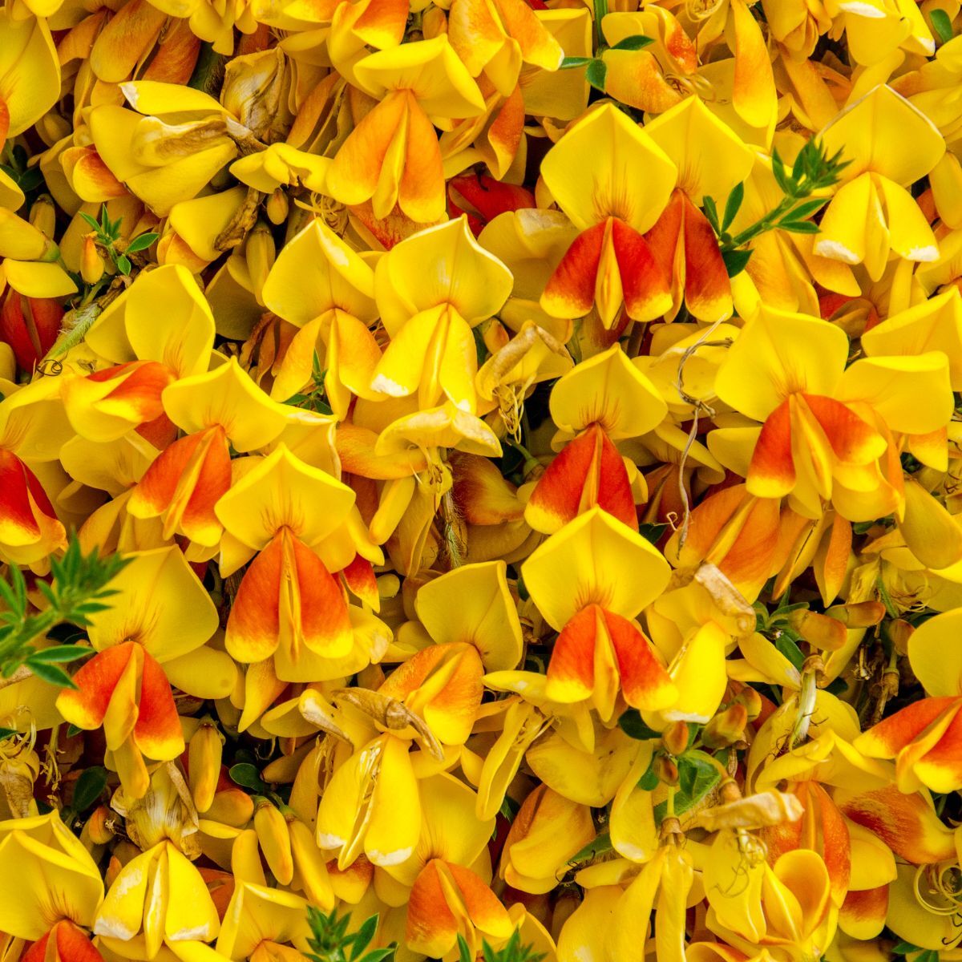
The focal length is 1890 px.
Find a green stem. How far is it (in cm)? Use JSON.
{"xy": [761, 224], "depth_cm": 26.9}
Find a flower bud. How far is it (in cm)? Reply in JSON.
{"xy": [311, 865], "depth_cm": 27.6}
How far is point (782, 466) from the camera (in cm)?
26.7
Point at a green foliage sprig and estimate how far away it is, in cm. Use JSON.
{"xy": [786, 210], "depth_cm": 27.3}
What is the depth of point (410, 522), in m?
0.280
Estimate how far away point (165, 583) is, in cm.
27.4
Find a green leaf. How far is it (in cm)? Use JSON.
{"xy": [692, 781], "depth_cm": 27.5}
